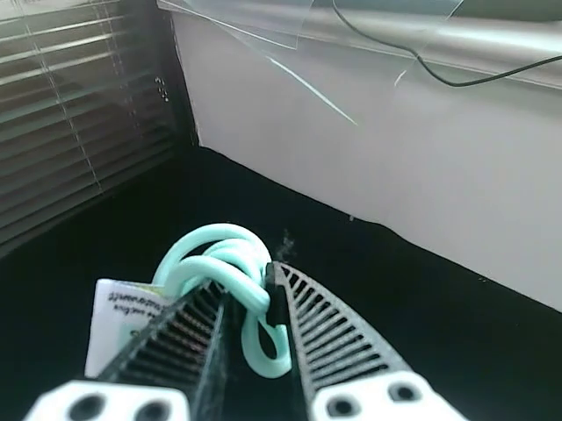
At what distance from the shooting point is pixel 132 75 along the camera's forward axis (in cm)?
60.8

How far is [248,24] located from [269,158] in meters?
0.223

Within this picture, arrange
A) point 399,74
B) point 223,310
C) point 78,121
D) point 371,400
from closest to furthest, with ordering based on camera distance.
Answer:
point 371,400 → point 223,310 → point 399,74 → point 78,121

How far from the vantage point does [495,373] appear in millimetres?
367

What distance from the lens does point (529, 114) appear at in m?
0.326

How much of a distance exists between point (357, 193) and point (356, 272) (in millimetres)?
109

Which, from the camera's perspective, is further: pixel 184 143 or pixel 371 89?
pixel 184 143

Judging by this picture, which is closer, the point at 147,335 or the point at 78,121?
the point at 147,335

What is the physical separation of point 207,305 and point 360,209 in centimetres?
43.5

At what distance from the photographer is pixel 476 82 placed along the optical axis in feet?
1.022

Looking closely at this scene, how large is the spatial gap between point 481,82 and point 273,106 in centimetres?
28.2

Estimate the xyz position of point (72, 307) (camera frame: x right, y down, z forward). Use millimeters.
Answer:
(-255, 113, 464)

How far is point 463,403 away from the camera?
0.347m

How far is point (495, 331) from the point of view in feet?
1.311

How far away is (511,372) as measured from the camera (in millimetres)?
368

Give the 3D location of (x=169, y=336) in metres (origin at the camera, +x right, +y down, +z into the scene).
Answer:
(-0.029, 0.030, 0.096)

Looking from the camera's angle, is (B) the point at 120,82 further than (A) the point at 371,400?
Yes

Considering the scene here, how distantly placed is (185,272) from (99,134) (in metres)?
0.561

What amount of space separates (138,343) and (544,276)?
0.430m

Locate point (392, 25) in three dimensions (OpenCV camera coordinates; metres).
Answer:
(0.087, -0.158, 0.339)

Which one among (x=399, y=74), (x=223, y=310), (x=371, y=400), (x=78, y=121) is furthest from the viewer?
(x=78, y=121)

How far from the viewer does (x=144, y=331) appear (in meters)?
0.095

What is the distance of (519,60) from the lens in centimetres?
28.9
